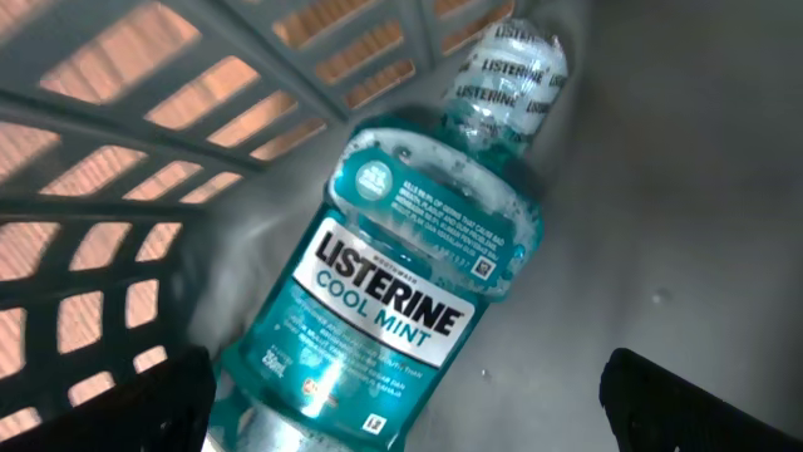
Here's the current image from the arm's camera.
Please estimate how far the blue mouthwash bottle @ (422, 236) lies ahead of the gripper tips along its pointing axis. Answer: 3.9 cm
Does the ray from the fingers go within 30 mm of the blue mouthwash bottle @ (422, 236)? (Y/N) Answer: Y
